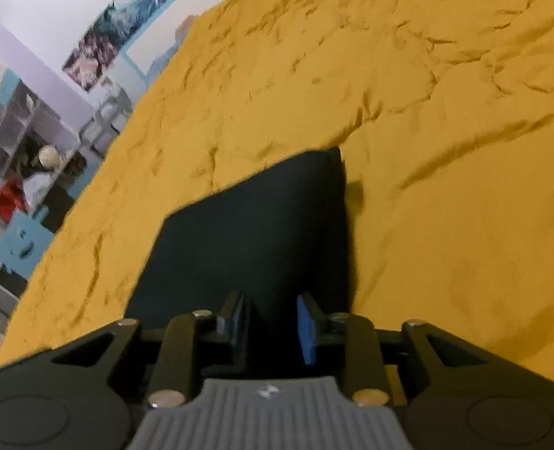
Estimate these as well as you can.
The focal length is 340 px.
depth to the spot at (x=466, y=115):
0.216 m.
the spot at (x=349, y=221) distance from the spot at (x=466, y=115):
0.118 m.
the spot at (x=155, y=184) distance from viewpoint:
0.705 m.
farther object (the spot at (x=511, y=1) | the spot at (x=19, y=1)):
The spot at (x=19, y=1).
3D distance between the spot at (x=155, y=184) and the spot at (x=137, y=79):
1.746 m.
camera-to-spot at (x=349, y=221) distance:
0.237 m.
